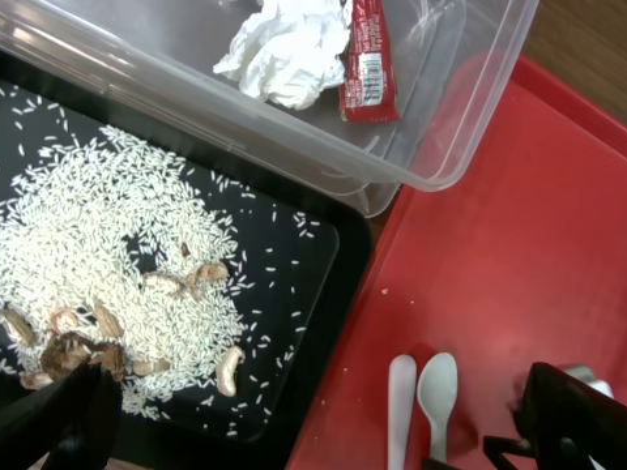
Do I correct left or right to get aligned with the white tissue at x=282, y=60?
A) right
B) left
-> B
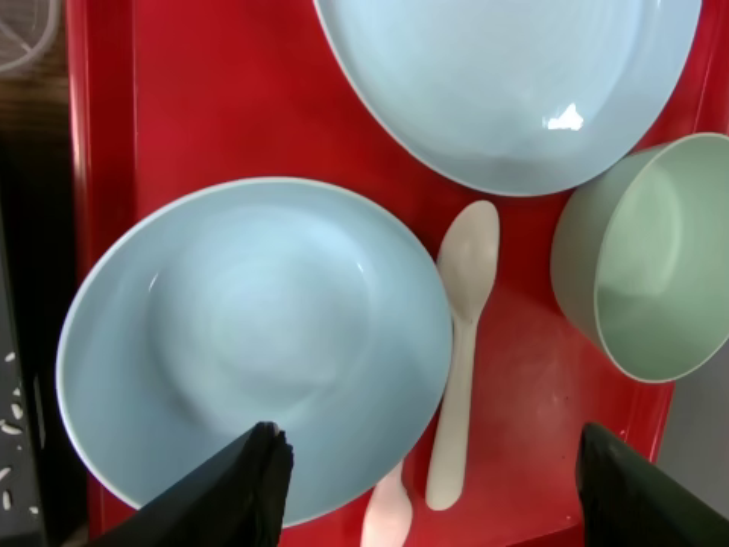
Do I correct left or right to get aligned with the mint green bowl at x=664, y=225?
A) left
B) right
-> B
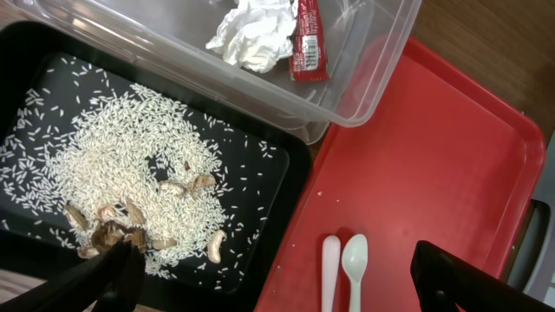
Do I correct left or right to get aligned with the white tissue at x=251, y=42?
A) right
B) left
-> B
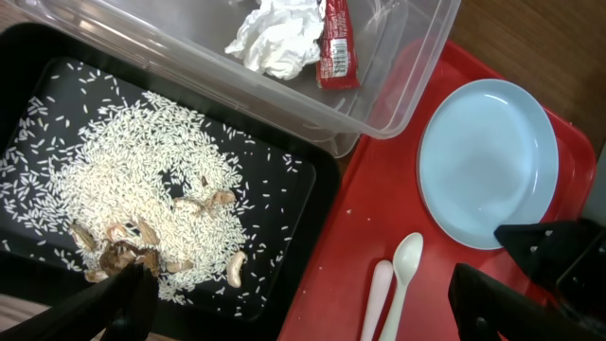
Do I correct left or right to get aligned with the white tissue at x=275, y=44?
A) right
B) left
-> B
